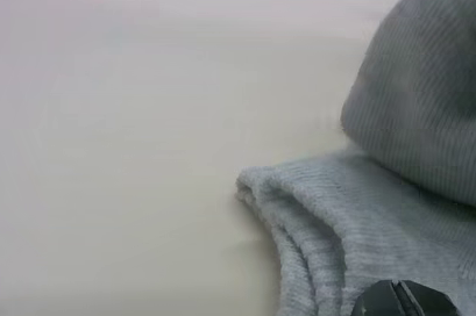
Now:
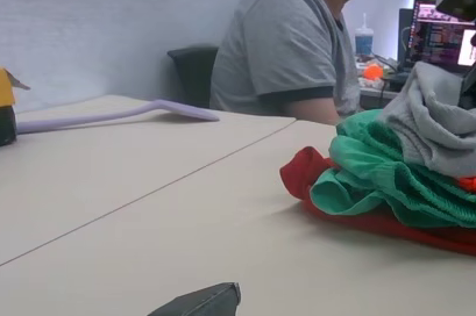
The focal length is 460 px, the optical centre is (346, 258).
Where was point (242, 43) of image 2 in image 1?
out of view
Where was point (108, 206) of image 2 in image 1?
out of view
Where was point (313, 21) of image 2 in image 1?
out of view
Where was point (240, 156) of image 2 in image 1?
out of view
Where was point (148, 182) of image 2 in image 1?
out of view
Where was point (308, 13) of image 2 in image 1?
out of view
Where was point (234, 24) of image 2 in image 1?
out of view
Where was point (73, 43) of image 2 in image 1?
out of view
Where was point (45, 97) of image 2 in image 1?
out of view
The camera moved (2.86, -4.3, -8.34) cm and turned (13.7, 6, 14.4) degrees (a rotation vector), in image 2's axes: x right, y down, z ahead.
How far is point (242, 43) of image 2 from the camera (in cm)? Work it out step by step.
Match in image 1: out of view, so can't triangulate
Depth by eye ≈ 98.0 cm
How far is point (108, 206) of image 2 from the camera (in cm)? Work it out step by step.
Match in image 1: out of view, so can't triangulate
Depth by eye ≈ 41.5 cm
